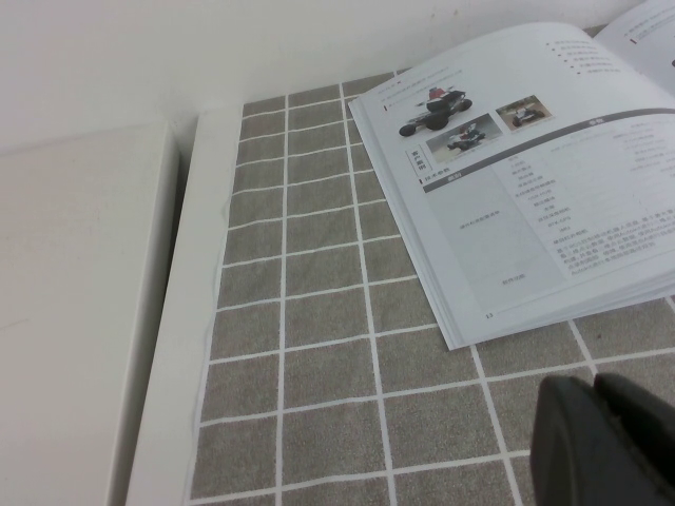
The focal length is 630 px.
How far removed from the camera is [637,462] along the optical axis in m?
0.081

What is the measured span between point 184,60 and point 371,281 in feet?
0.953

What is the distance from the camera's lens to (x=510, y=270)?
0.348 metres

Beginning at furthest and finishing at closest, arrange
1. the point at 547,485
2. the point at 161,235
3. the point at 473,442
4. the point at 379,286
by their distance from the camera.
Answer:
the point at 161,235 > the point at 379,286 > the point at 473,442 > the point at 547,485

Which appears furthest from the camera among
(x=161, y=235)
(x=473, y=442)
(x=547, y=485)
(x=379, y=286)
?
(x=161, y=235)

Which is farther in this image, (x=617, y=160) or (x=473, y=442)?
(x=617, y=160)

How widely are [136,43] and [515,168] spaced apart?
0.327m

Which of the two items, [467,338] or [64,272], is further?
[64,272]

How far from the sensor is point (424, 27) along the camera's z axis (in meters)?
0.544

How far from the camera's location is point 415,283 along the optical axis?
14.37 inches

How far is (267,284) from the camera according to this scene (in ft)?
1.280

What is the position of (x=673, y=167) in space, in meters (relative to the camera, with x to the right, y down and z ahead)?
(0.193, -0.054, 0.364)

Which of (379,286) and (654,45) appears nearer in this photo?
(379,286)

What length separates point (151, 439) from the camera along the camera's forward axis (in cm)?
31.9

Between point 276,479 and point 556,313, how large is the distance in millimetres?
159

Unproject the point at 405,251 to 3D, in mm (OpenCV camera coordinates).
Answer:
(44, -6, 387)

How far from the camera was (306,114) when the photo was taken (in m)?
0.546

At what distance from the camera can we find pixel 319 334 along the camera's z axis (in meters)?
0.349

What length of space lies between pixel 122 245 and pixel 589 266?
0.306 m

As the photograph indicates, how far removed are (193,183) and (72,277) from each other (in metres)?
0.117

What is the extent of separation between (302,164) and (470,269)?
0.181 m

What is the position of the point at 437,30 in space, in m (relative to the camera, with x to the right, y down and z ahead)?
(0.088, -0.198, 0.546)

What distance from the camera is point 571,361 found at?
0.998ft
